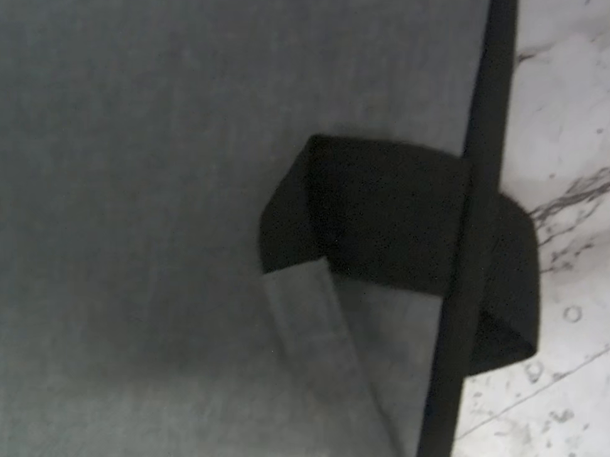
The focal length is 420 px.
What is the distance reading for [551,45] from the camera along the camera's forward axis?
0.139 metres

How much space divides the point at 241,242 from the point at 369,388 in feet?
0.183

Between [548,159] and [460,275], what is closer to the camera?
[460,275]

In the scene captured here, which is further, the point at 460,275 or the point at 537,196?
the point at 537,196

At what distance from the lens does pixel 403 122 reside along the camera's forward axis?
0.405 feet

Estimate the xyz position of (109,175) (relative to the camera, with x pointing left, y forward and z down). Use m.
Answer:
(0.064, 0.133, -0.016)

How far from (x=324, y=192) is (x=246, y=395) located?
0.066m

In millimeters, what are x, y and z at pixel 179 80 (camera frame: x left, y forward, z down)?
(39, 130, -41)

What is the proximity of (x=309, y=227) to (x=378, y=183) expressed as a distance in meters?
0.021

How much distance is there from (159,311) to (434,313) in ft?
0.278

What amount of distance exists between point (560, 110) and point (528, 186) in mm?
22

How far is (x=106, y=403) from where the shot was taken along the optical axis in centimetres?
13.7

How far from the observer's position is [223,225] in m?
0.129

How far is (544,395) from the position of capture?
140 millimetres

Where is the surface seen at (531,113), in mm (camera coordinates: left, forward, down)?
(-66, 140, -31)

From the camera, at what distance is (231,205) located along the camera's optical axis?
0.128m

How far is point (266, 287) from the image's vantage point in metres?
0.125

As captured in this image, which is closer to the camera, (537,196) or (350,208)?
(350,208)

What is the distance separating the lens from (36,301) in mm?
138

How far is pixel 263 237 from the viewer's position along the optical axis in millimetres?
125

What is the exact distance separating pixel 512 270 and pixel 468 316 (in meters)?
0.021
